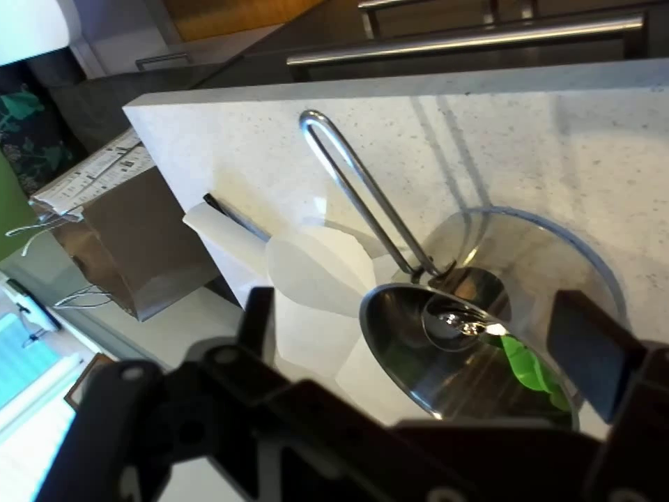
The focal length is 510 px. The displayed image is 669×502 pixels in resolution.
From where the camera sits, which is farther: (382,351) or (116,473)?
(382,351)

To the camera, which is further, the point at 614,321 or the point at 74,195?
the point at 74,195

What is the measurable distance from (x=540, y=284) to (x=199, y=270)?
0.714m

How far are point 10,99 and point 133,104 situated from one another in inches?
63.05

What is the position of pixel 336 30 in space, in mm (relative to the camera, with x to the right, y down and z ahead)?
(2, -308, 715)

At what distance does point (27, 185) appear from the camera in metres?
2.125

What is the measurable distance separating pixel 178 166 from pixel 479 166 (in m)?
0.463

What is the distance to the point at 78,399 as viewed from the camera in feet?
4.232

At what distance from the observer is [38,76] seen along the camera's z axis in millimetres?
1926

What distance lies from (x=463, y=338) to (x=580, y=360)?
34.0 cm

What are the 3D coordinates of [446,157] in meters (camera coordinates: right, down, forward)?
(0.086, -0.072, 0.397)

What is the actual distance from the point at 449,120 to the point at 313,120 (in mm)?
129

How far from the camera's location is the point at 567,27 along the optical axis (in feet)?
1.217

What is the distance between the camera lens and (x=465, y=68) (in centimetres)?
40.0

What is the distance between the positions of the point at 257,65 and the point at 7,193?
1.917 m

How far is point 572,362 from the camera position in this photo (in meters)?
0.150

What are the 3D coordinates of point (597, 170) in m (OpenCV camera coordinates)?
(0.165, -0.051, 0.328)

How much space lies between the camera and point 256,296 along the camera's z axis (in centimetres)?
14.6

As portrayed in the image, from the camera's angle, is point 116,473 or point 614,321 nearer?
point 116,473

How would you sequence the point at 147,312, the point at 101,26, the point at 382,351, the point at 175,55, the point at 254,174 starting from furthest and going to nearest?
the point at 101,26 > the point at 175,55 > the point at 147,312 > the point at 254,174 > the point at 382,351

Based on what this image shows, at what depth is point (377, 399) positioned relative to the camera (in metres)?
0.717

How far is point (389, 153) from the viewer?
17.04 inches

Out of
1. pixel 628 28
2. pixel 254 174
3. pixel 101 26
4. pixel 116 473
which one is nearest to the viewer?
pixel 116 473
